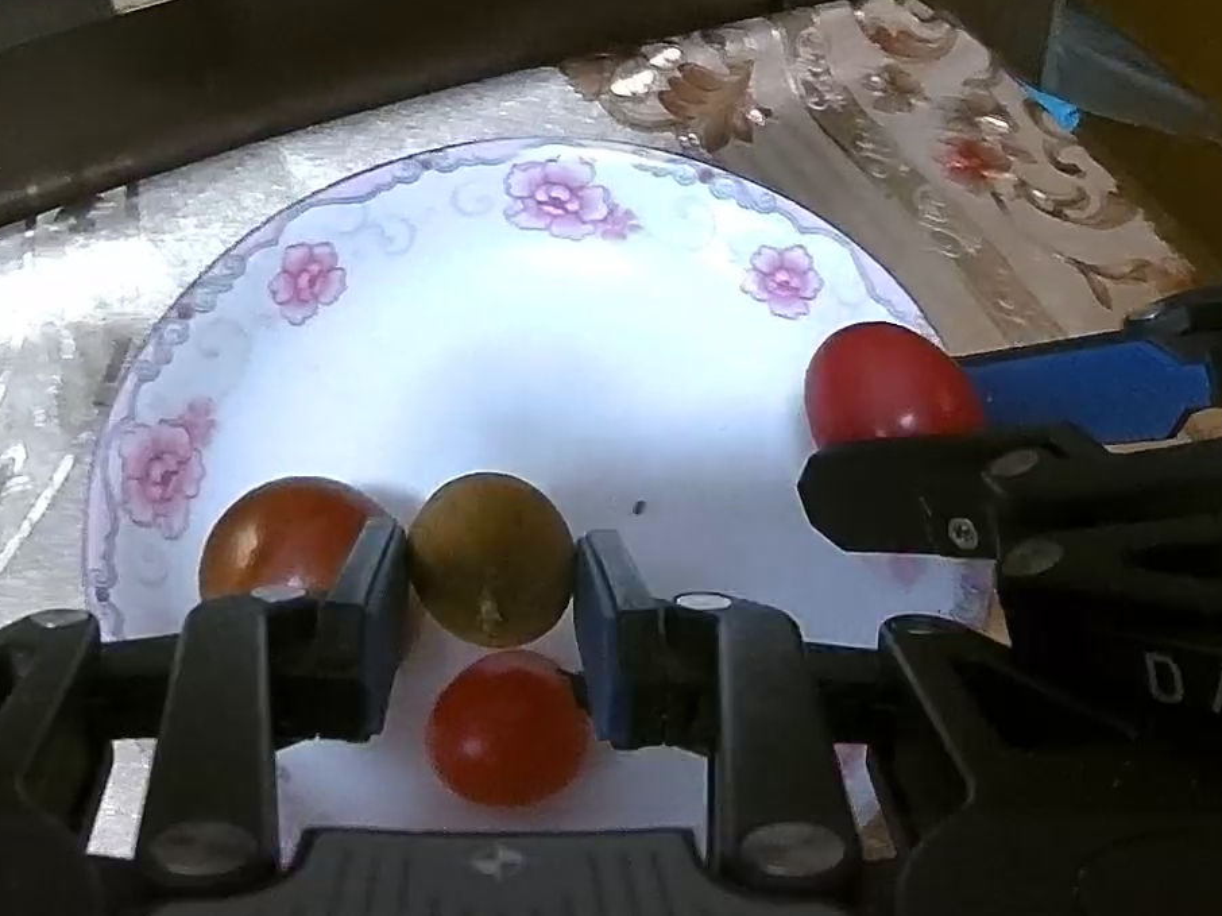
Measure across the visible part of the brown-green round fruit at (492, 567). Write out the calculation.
True span ≈ 2.7 cm
Edge pixels: (488, 472), (496, 646)
Span in the image = √((496 - 488)² + (646 - 472)²) = 174 px
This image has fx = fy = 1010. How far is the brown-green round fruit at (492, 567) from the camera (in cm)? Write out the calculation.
Depth = focal length · true span / span in the image = 1010 · 2.7 / 174 = 15.7 cm
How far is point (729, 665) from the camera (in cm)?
8.9
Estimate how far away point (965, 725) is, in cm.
7.3
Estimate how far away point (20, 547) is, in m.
0.213
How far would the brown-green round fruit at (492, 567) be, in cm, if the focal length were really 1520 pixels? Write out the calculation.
Depth = focal length · true span / span in the image = 1520 · 2.7 / 174 = 23.6 cm
